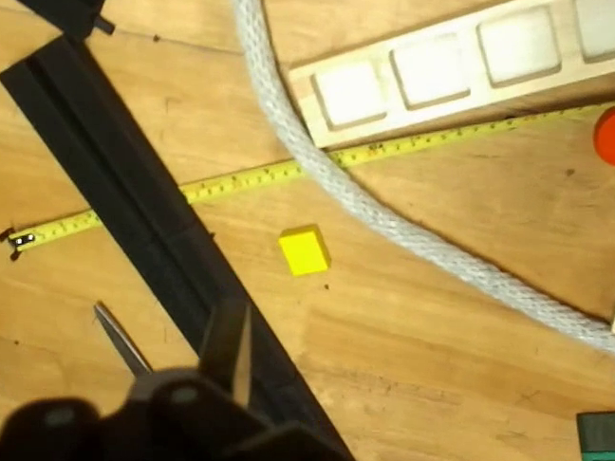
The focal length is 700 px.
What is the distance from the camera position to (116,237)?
1.709 feet

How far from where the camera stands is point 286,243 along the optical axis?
1.613 feet

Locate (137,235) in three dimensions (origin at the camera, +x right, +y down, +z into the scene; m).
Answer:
(-0.126, 0.004, 0.516)

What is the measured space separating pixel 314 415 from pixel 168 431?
48.9 cm

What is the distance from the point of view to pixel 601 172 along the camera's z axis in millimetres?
423

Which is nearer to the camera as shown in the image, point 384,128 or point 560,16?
point 560,16

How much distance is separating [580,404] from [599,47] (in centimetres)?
26.9

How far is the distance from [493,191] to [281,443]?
0.377 meters

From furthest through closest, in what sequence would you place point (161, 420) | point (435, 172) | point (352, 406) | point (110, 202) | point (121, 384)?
1. point (121, 384)
2. point (352, 406)
3. point (110, 202)
4. point (435, 172)
5. point (161, 420)

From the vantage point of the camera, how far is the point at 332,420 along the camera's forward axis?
589 millimetres

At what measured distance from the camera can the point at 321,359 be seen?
55.7 centimetres

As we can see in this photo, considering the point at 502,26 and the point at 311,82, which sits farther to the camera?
the point at 311,82

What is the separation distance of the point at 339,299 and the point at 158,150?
0.171 meters

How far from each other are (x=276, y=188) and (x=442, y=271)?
130 millimetres

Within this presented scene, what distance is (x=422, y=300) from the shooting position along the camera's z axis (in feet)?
1.655

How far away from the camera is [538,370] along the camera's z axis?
51.0cm

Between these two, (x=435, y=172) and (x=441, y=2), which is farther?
(x=435, y=172)

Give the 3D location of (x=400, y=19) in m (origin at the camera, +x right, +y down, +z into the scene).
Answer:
(0.054, -0.122, 0.404)

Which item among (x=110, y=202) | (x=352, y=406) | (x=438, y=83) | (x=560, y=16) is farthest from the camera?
(x=352, y=406)

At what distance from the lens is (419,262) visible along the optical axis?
488 mm

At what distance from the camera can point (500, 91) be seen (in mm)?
403

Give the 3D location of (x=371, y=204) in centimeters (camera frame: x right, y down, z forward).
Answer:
(4.2, -1.7, 45.7)

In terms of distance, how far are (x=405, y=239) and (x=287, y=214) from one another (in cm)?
8.7
